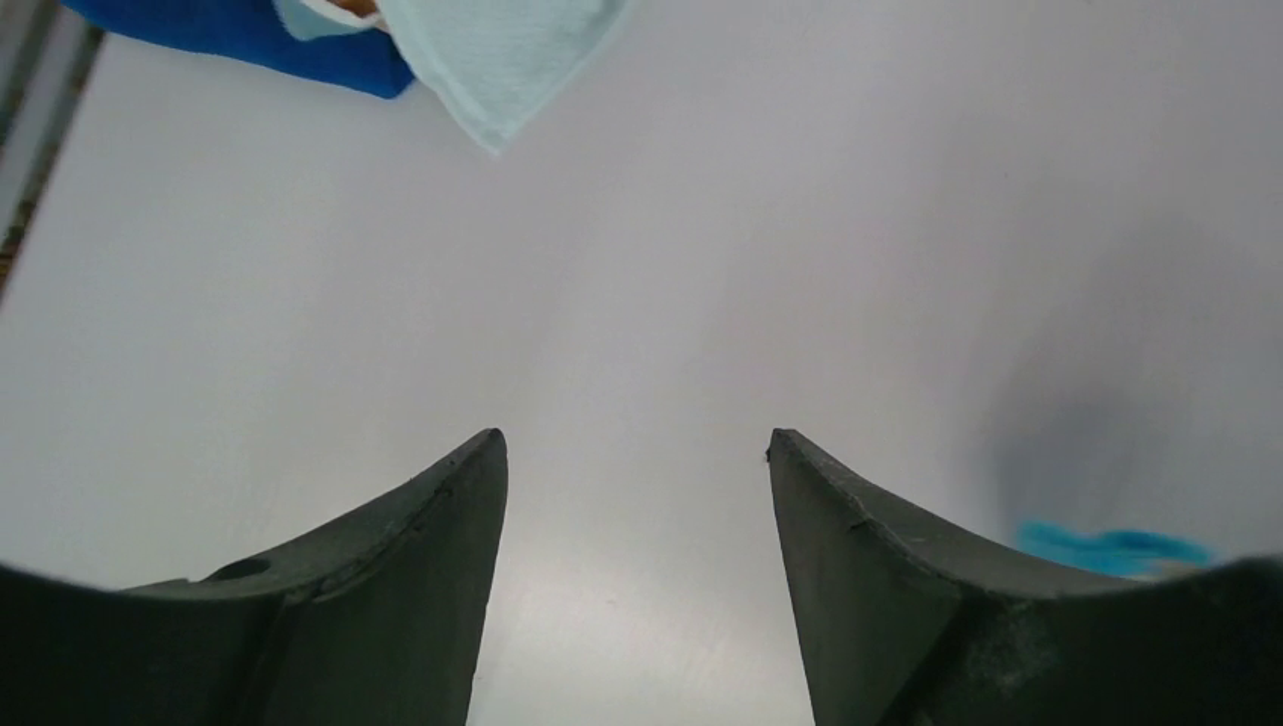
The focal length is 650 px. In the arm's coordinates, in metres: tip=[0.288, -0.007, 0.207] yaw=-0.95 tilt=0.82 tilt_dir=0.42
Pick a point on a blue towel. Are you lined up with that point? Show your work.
Blue towel: pixel (233, 29)
Spot straight below the gripper: (562, 371)
Error right in the image ≈ -0.142 m
Error up in the image ≈ 0.154 m
Image right, in the arm's axes = (cos(yaw), sin(yaw)) = (cos(-0.95), sin(-0.95)) = (0.582, -0.813)
Image up, in the arm's axes = (-sin(yaw), cos(yaw)) = (0.813, 0.582)
Move = error right × image right + error up × image up = -0.142 × (0.582, -0.813) + 0.154 × (0.813, 0.582) = (0.043, 0.205) m
Goal = tip + move = (0.288, -0.007) + (0.043, 0.205) = (0.331, 0.198) m
Length of the move = √(0.043² + 0.205²) = 0.209 m
Lined up (within 0.02 m)? 0.209 ≥ 0.02, so no
